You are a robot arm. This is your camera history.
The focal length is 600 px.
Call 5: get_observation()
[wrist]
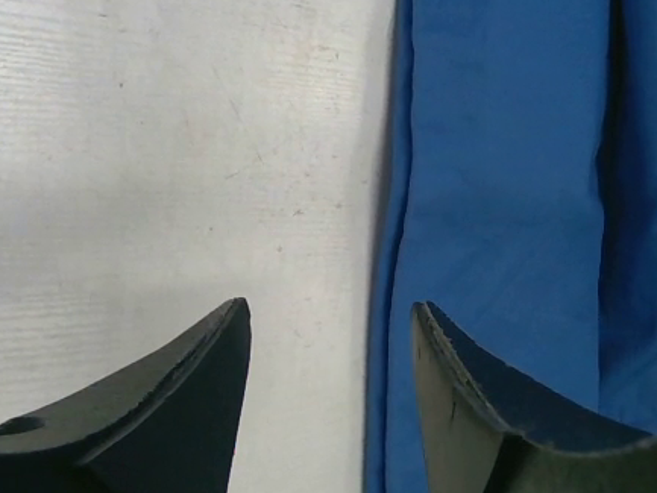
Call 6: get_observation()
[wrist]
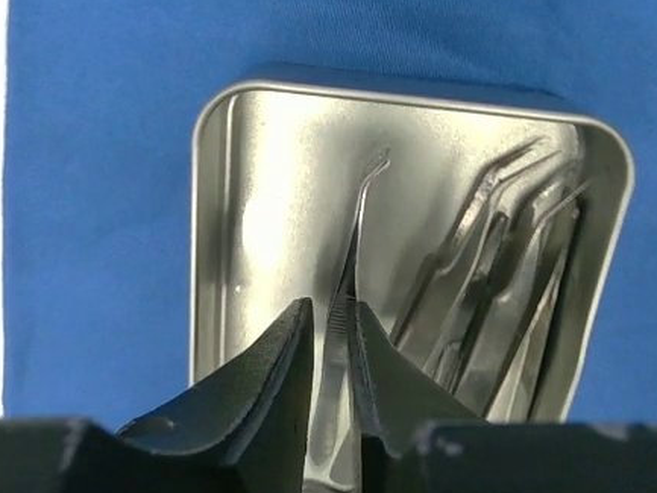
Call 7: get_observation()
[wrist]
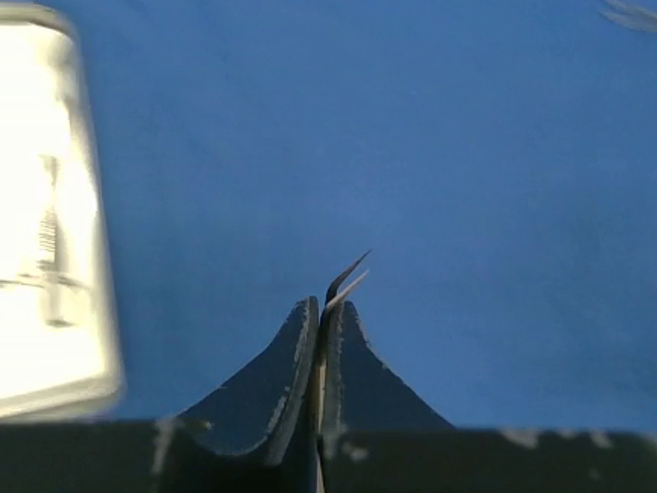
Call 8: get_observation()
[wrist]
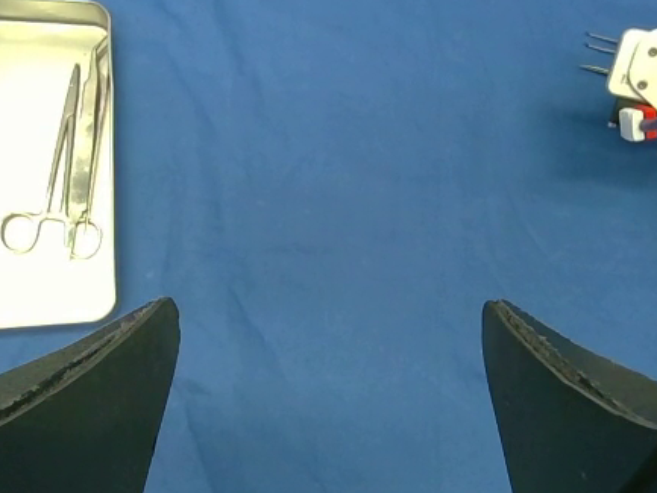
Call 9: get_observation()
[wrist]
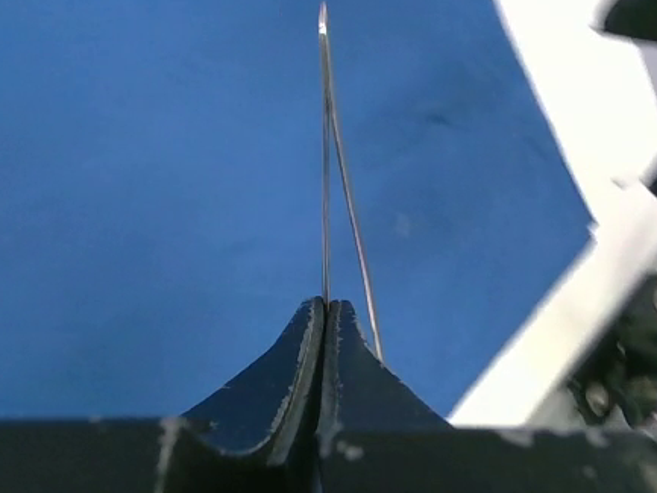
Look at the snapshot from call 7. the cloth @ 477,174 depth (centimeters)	42
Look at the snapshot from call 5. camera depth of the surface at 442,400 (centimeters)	10
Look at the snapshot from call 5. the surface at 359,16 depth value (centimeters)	29
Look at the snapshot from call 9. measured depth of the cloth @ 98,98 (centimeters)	33
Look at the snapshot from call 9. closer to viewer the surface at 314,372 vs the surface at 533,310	surface at 314,372
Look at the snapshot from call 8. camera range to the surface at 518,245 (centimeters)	45
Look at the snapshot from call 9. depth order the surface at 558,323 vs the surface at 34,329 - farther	surface at 558,323
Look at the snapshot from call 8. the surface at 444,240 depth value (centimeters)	43
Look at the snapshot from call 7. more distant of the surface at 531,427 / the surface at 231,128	surface at 531,427
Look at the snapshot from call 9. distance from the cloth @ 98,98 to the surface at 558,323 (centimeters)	44
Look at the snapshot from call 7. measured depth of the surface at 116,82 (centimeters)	33
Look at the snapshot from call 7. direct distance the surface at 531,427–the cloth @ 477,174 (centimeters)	19
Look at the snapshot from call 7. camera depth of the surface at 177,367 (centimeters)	34
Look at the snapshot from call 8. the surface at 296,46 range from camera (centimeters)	44
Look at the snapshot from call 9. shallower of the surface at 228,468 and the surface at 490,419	surface at 228,468
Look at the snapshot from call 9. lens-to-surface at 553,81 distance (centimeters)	57
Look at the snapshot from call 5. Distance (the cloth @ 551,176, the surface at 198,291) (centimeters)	21
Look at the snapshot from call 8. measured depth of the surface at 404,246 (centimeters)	42
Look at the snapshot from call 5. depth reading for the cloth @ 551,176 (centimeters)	34
